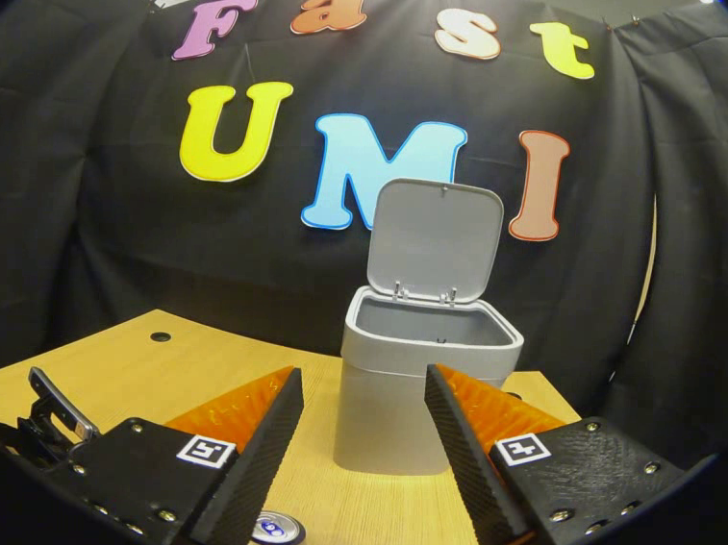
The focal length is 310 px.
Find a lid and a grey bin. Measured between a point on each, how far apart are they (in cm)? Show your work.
Lid: pixel (435, 236), depth ≈ 44.2 cm
Grey bin: pixel (418, 323), depth ≈ 46.9 cm
Offset across the image ≈ 15.7 cm
Depth offset = 46.9 - 44.2 = 2.7 cm
Straight-line distance = sqrt(offset across the image^2 + depth offset^2) = sqrt(15.7^2 + 2.7^2) = 15.9 cm
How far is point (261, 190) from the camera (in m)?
0.673
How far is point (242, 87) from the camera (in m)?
0.649
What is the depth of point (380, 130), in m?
0.647
